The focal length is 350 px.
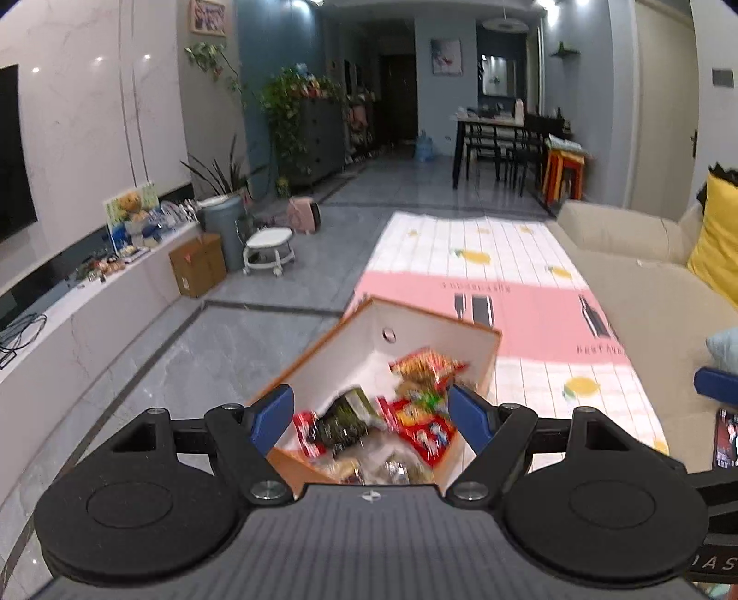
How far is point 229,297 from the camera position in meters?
1.45

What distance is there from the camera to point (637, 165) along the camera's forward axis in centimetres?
170.9

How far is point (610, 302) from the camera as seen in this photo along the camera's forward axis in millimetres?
622

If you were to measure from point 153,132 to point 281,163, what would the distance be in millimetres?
1393

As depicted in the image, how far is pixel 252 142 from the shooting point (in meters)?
2.25

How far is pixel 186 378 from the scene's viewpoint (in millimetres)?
1014

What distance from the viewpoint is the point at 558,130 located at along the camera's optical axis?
235.6cm

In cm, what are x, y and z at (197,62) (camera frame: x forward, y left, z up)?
(146.1, 104.0, 149.3)

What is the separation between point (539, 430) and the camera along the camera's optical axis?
8.8cm

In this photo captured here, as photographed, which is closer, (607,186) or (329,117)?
(607,186)

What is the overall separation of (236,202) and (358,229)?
0.75 m

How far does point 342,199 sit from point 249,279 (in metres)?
1.40

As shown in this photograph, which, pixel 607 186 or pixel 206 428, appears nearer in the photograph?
pixel 206 428

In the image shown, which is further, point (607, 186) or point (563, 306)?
point (607, 186)

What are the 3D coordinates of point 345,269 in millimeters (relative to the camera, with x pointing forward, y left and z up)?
(1591, 120, 201)

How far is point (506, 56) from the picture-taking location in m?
3.54

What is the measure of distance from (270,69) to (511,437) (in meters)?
3.05

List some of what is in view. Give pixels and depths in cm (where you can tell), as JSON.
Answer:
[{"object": "beige sofa", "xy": [646, 286], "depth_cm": 67.0}, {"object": "yellow cushion", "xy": [715, 240]}, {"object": "mat", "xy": [508, 286], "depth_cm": 69.3}, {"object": "red packet", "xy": [427, 432], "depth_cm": 37.8}]
